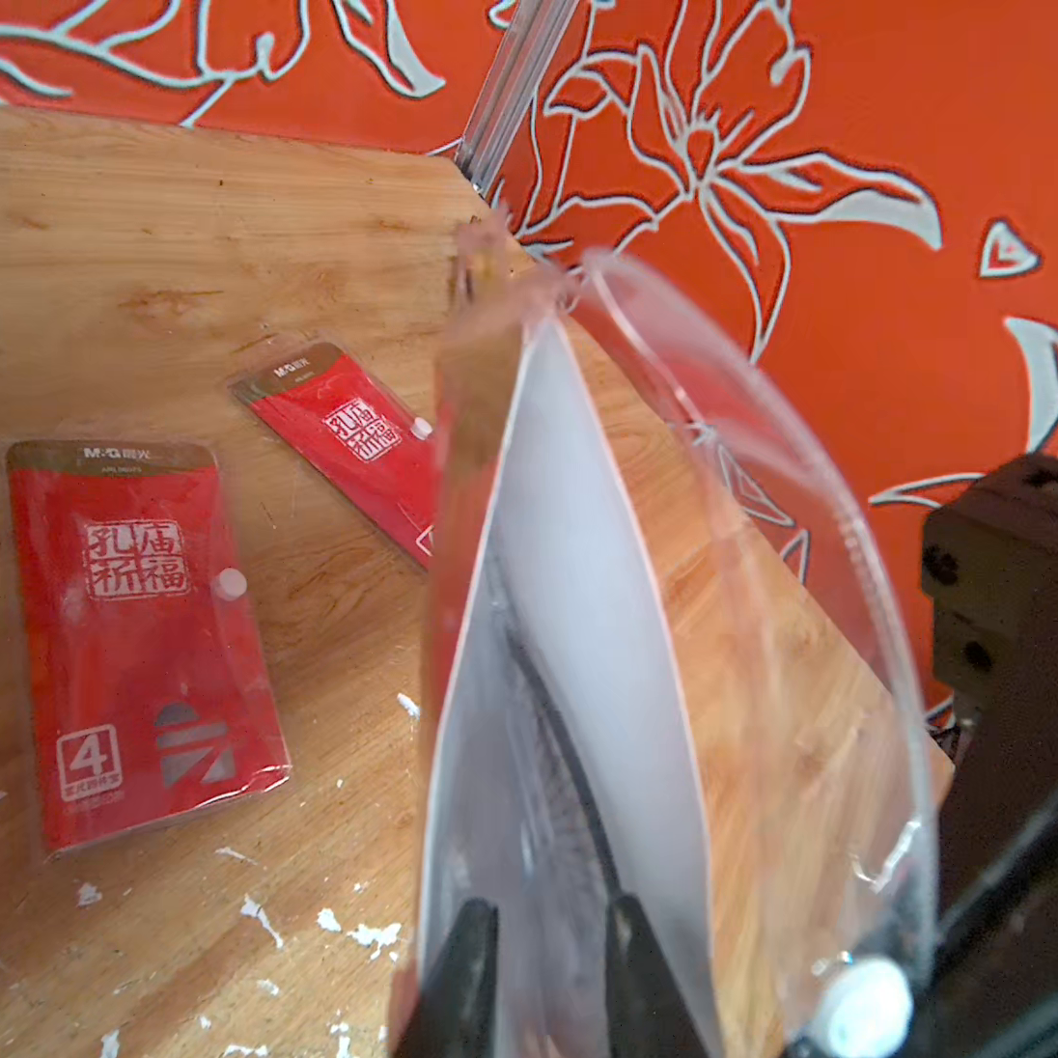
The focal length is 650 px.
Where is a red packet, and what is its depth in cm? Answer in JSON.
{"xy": [159, 737], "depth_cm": 24.1}
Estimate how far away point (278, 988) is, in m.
0.229
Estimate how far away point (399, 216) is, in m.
0.542
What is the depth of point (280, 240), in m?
0.445
